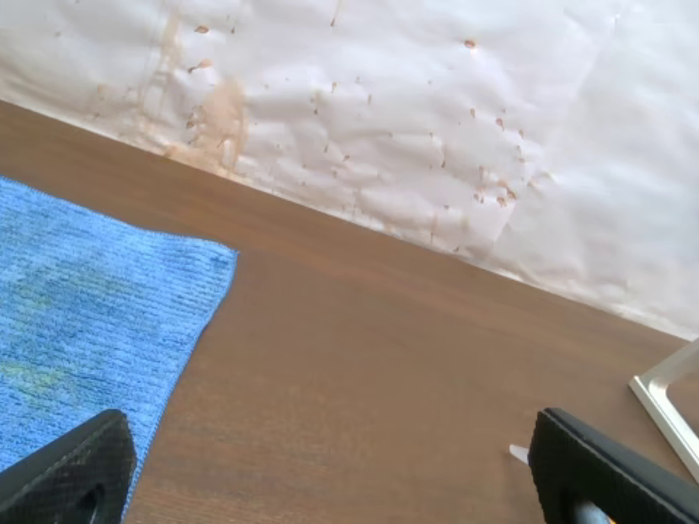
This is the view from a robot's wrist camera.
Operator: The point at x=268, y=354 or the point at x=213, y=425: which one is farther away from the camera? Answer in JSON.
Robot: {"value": "point at x=268, y=354"}
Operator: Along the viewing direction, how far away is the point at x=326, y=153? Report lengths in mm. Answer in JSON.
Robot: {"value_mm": 586}
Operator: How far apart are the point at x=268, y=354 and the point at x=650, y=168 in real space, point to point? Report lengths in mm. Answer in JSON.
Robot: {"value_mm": 532}
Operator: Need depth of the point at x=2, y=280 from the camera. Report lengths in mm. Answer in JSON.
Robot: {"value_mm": 313}
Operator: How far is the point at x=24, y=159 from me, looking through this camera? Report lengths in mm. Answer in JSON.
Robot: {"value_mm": 452}
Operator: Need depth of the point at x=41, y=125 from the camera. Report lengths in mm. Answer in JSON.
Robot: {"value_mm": 527}
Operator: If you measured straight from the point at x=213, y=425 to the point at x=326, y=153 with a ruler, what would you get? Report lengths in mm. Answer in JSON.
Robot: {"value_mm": 384}
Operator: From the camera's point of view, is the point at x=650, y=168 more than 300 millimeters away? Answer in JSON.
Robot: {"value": true}
